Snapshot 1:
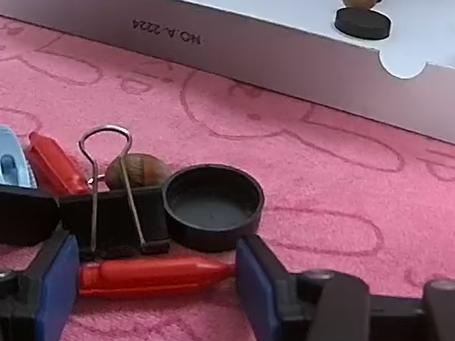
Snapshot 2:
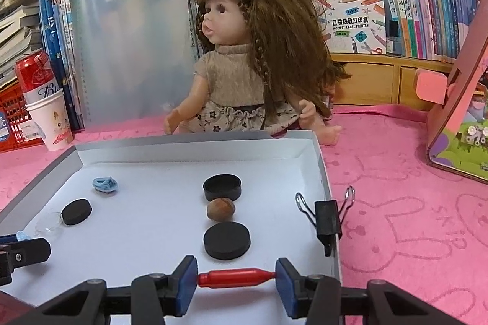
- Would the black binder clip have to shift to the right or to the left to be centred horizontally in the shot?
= left
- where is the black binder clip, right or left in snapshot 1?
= left
